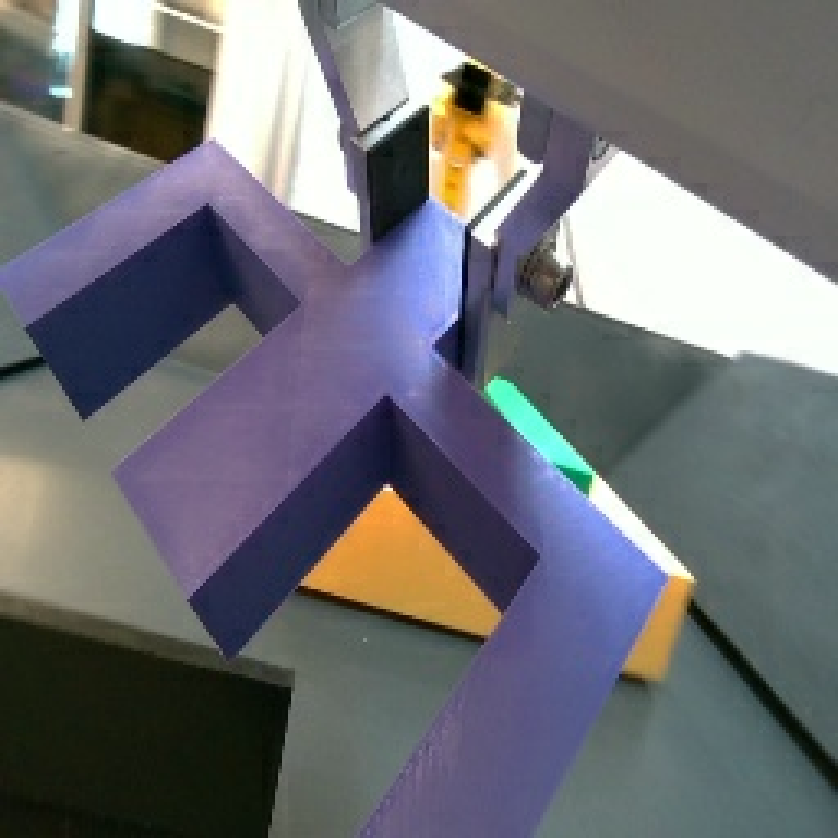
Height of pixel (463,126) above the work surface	0.26 m
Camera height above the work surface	0.14 m
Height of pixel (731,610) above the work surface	0.02 m
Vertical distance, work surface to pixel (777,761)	0.00 m
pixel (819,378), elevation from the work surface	0.15 m
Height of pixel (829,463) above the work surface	0.11 m
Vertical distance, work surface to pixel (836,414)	0.13 m
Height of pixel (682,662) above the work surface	0.00 m
